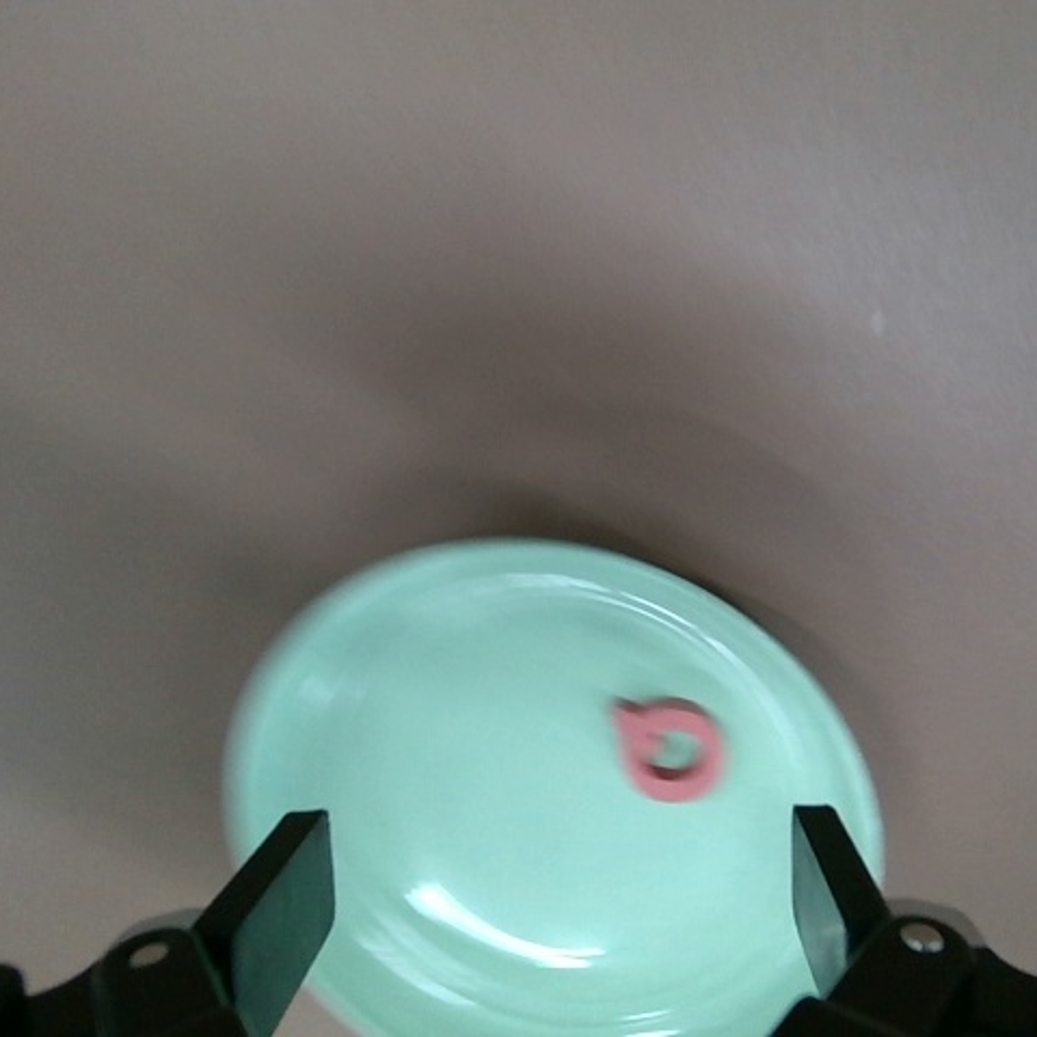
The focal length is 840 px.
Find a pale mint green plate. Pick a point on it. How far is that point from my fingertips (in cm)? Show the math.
Where the fingertips would meet: at (561, 826), depth: about 16.4 cm
Pale mint green plate: at (528, 897), depth: about 28.2 cm
Ahead = object depth - fingertip depth = 28.2 - 16.4 = 11.8 cm
Right of the fingertips: about -1.9 cm
Down from the fingertips: about 6.7 cm
Straight-line distance = sqrt(ahead^2 + right^2 + down^2) = sqrt(11.8^2 + (-1.9)^2 + 6.7^2) = 13.7 cm
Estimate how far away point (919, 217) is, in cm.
21.5
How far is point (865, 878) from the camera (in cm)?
12.2
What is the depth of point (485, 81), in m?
0.220
